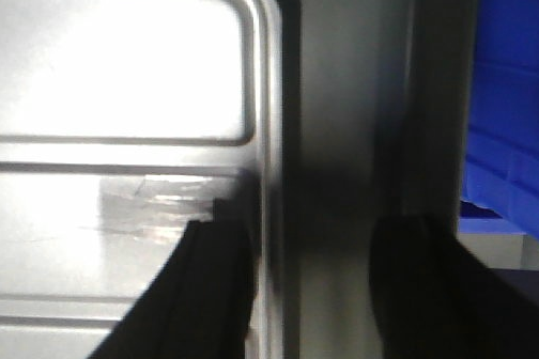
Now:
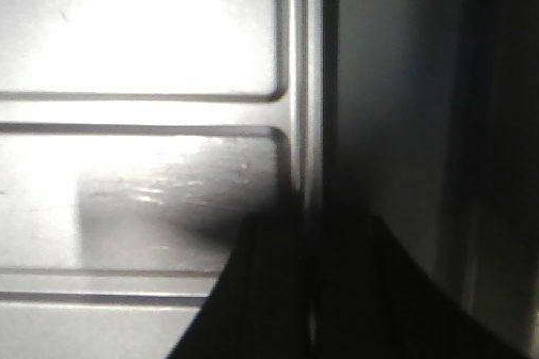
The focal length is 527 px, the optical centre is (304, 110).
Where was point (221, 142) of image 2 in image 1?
[196, 181]
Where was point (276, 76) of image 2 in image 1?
[243, 123]
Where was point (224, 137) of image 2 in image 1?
[198, 176]
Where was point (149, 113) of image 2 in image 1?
[126, 155]
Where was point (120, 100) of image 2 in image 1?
[100, 144]
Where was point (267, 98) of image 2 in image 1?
[236, 142]
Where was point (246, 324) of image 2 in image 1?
on the gripper
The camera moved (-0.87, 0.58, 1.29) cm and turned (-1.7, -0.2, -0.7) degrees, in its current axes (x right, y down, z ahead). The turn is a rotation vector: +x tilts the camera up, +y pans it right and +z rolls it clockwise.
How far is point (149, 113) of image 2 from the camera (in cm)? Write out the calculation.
Same point in image 1: (126, 155)
Lens distortion: small
Without the rotation = (126, 155) rotated by (1.7, 0.2, 0.7) degrees = (128, 137)
Parallax in y = 137 - 113 = 24 px
Pixels from centre = 137 - 110 = 27 px
Depth = (focal length · move down - pixels from centre · move ahead) / parallax = (527 · 0.58 - 27 · 1.29) / 24 = (305.66 - 34.83) / 24 = 270.83 / 24 = 11.3 cm
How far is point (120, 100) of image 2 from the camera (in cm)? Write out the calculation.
Same point in image 1: (100, 144)
Lens distortion: small
Without the rotation = (100, 144) rotated by (1.7, 0.2, 0.7) degrees = (102, 126)
Parallax in y = 126 - 100 = 26 px
Pixels from centre = 126 - 110 = 16 px
Depth = (focal length · move down - pixels from centre · move ahead) / parallax = (527 · 0.58 - 16 · 1.29) / 26 = (305.66 - 20.64) / 26 = 285.02 / 26 = 11.0 cm
